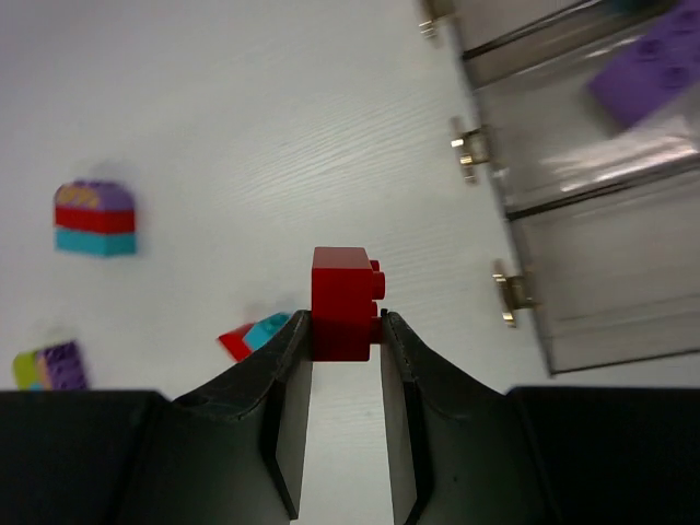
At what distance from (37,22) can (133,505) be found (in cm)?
51.0

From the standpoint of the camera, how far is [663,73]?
0.187 m

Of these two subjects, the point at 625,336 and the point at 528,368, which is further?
the point at 528,368

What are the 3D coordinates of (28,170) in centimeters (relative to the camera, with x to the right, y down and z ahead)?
(-31.8, -9.1, 42.7)

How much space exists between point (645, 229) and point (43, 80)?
506 mm

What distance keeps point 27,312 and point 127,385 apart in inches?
6.07

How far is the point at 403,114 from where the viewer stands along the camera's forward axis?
0.276 m

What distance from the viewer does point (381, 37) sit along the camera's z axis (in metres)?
0.275

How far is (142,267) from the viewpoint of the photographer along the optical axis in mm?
383

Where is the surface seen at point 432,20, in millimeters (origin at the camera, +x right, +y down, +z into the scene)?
(44, -123, 219)

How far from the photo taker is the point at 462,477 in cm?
4.9

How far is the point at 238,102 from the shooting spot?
322mm

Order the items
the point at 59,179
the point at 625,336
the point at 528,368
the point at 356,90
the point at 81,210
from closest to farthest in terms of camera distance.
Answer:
the point at 625,336, the point at 528,368, the point at 356,90, the point at 81,210, the point at 59,179

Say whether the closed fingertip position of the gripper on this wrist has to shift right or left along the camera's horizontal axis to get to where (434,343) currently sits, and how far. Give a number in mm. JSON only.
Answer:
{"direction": "right", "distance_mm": 59}

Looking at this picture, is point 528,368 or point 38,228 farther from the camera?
point 38,228

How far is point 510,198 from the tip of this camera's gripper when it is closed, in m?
0.158

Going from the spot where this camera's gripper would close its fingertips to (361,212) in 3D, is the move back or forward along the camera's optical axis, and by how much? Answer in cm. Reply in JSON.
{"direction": "forward", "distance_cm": 14.7}

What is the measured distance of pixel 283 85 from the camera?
306 mm

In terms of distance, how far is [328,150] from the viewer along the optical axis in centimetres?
29.9

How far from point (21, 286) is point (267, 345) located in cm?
47.6

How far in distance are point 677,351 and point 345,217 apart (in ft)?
0.690

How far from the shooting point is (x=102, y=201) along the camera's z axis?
349mm

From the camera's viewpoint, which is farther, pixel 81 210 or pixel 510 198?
pixel 81 210

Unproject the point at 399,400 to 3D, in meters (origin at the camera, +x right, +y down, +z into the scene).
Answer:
(0.010, 0.027, 0.082)

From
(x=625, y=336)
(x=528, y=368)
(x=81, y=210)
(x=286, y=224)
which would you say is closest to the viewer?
(x=625, y=336)

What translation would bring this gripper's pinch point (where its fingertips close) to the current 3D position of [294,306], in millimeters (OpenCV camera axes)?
(-39, 14, 177)

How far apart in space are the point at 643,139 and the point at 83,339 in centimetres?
48.8
